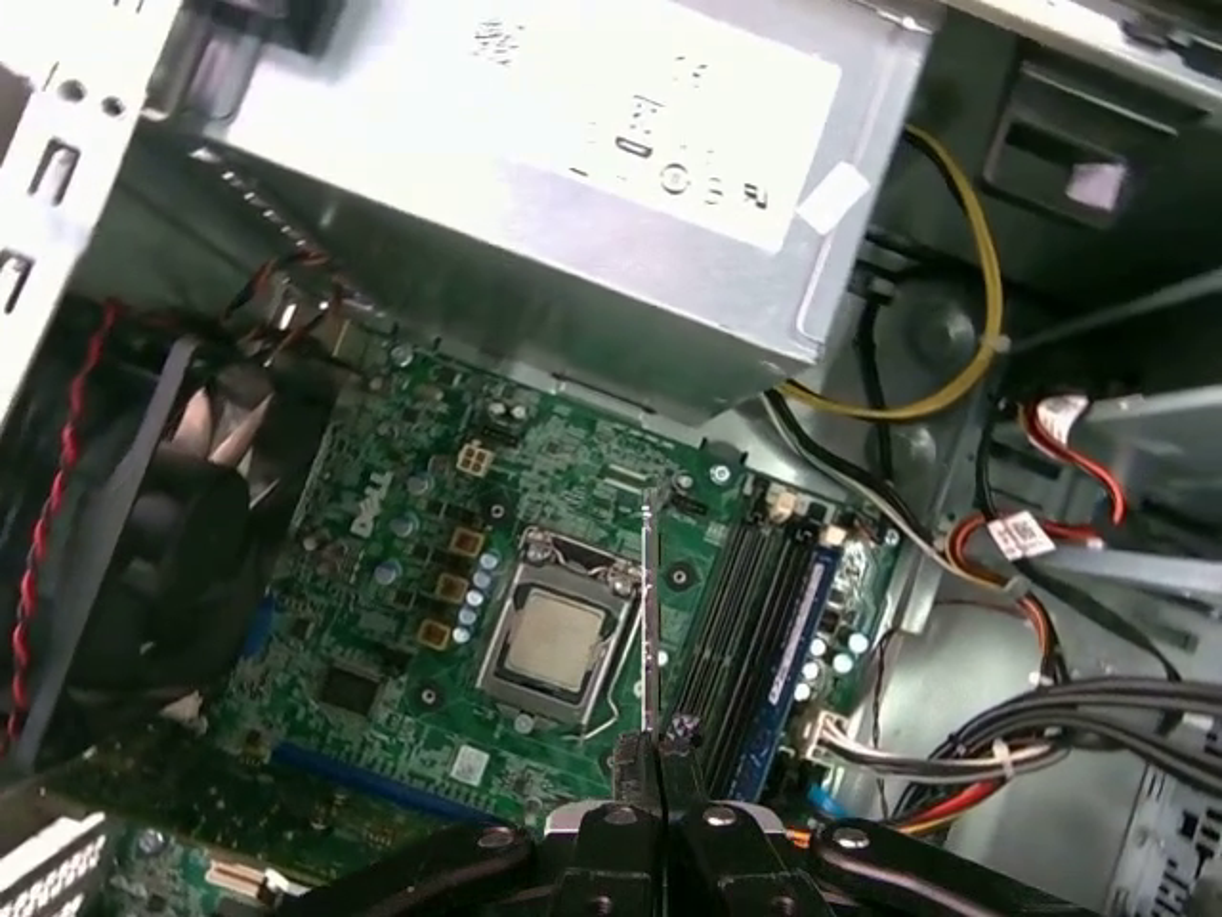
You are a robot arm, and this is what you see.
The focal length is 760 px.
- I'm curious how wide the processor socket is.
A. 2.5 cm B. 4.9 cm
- B
